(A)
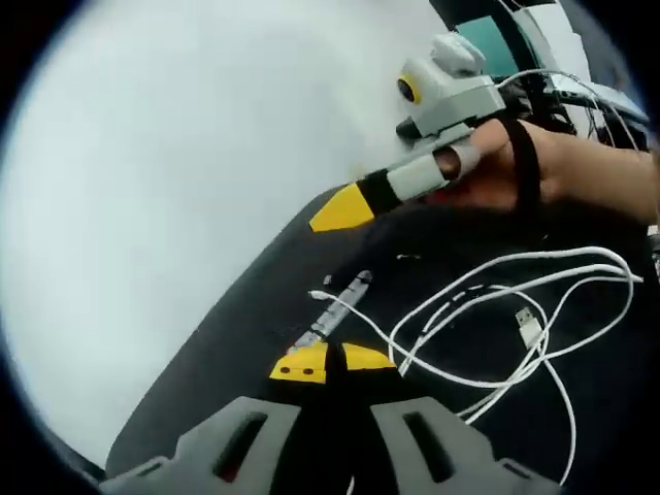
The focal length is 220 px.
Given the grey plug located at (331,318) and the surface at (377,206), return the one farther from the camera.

the grey plug located at (331,318)

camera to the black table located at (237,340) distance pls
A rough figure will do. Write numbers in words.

two hundred sixty-two millimetres

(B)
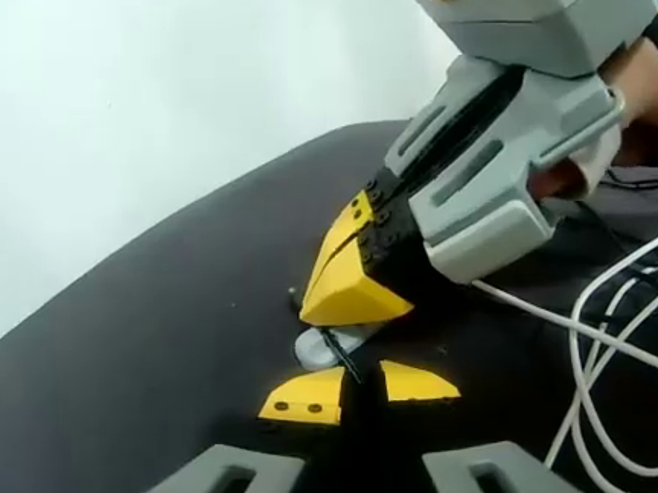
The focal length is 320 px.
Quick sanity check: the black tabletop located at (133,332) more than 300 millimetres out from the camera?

no

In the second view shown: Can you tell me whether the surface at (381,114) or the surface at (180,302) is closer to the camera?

the surface at (180,302)

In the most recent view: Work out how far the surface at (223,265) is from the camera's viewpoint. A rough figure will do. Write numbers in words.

two hundred twenty-two millimetres

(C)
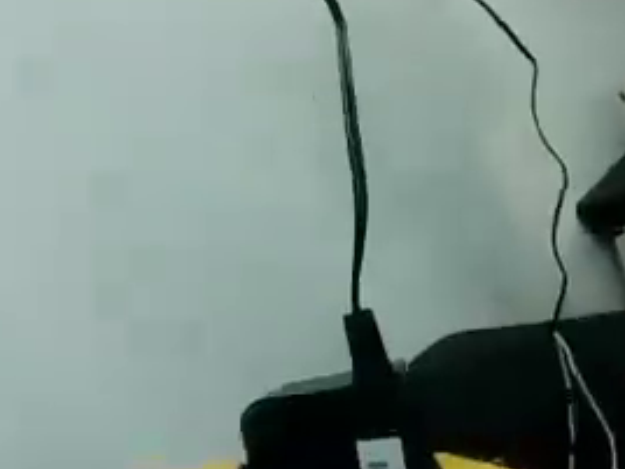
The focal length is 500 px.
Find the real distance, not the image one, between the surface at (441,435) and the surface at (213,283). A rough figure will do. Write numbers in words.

three hundred seventy-six millimetres

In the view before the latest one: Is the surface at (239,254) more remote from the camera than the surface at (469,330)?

yes

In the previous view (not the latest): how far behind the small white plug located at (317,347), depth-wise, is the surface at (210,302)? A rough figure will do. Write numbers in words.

fifty-six millimetres

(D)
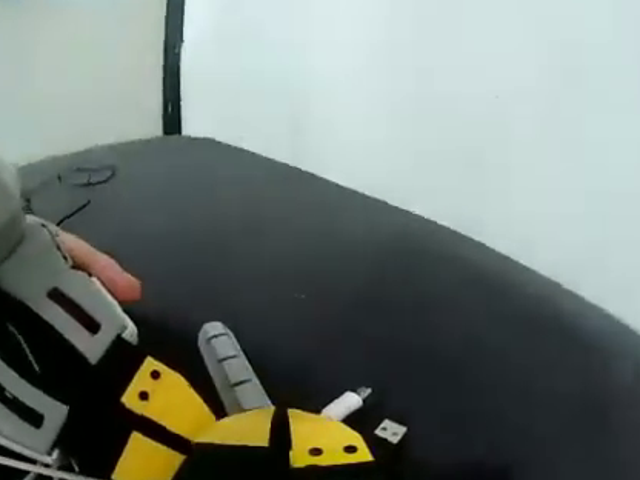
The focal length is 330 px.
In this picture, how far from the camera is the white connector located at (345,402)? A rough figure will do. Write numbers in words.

one hundred twenty-three millimetres

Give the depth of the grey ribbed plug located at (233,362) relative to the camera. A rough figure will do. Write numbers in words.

one hundred forty millimetres

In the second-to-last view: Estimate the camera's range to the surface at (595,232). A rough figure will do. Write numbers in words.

one thousand three hundred twenty-six millimetres

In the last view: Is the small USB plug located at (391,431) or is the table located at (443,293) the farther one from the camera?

the table

